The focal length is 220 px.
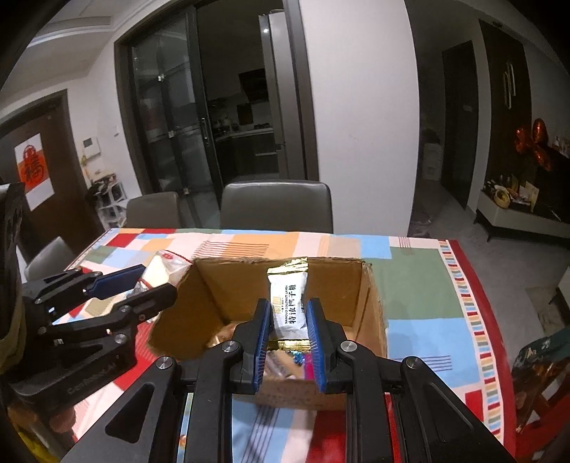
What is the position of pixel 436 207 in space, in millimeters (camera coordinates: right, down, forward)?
(1701, -430, 2089)

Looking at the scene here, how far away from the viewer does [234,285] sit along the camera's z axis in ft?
0.99

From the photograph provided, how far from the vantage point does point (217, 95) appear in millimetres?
2871

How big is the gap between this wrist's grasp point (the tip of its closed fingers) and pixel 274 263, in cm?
14.0

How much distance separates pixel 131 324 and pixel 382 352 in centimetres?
18.3

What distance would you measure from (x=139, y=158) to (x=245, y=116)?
7.763 feet

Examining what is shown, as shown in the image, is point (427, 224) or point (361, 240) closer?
point (361, 240)

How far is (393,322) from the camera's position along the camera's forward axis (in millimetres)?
333

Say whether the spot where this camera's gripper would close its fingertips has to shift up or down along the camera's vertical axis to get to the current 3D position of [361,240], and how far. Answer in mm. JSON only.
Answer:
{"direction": "up", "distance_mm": 49}

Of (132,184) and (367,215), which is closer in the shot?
(367,215)

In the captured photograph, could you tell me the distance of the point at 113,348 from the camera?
0.07 metres

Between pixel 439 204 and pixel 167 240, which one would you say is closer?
pixel 167 240

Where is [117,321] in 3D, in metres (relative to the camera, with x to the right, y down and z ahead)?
(-0.095, 0.042, 0.089)

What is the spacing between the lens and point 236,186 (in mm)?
694

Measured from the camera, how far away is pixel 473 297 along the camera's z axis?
32.6cm

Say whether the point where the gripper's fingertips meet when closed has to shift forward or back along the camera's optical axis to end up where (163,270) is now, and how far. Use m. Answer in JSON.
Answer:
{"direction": "forward", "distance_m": 0.024}

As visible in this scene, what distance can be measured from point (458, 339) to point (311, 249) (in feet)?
1.27

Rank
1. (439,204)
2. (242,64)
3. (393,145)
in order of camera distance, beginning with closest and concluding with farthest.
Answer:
(393,145)
(439,204)
(242,64)

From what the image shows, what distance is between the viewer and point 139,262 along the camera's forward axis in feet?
1.89

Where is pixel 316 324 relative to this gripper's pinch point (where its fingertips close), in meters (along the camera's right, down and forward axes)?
(0.012, -0.001, -0.035)

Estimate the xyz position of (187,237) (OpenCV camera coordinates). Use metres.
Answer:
(-0.326, -0.027, 0.657)

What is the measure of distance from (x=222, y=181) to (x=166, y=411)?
1.66 m

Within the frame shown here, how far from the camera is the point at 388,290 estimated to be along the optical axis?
15.53 inches

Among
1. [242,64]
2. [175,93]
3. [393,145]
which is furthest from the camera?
[242,64]

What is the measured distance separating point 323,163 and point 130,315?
1263 millimetres

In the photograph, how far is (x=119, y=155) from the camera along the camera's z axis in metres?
1.45

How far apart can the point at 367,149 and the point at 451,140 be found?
2.29 metres
